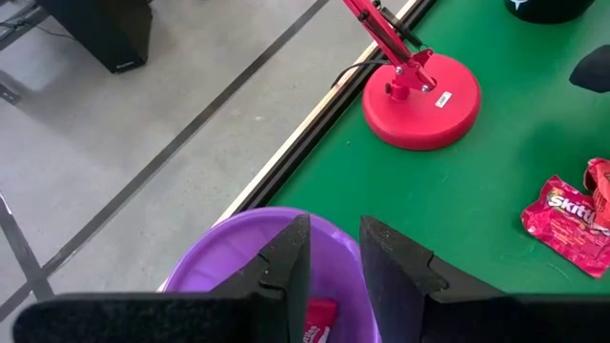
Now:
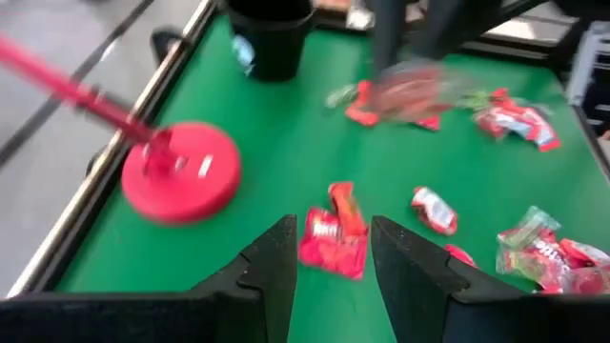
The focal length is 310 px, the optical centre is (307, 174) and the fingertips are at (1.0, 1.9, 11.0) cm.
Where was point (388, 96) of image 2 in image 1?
out of view
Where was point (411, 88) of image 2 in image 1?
out of view
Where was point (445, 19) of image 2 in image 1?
out of view
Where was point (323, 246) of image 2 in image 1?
[557, 222]
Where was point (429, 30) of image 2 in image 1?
out of view
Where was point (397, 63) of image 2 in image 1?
out of view
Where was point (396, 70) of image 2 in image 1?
out of view
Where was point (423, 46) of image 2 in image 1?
out of view
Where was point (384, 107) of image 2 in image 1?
out of view
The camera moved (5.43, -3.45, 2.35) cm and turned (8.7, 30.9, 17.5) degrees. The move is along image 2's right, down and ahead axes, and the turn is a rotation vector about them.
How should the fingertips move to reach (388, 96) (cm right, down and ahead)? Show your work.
In image 1: out of view, so can't triangulate
Estimated depth ≈ 13.6 cm
Right of the camera = (x − centre x) × depth ÷ focal length = (388 − 307) × 13.6 ÷ 310 = 3.6 cm
Down from the camera = (y − centre y) × depth ÷ focal length = (96 − 174) × 13.6 ÷ 310 = -3.4 cm
Offset = (right, down, depth) − fingertips = (3.6, -3.4, 13.6) − (1.0, 1.9, 11.0) = (2.6, -5.3, 2.6) cm
Between the fingers? no
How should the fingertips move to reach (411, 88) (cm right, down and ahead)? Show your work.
In image 1: out of view, so can't triangulate
Estimated depth ≈ 13.2 cm
Right of the camera = (x − centre x) × depth ÷ focal length = (411 − 307) × 13.2 ÷ 310 = 4.4 cm
Down from the camera = (y − centre y) × depth ÷ focal length = (88 − 174) × 13.2 ÷ 310 = -3.7 cm
Offset = (right, down, depth) − fingertips = (4.4, -3.7, 13.2) − (1.0, 1.9, 11.0) = (3.4, -5.6, 2.2) cm
Between the fingers? no
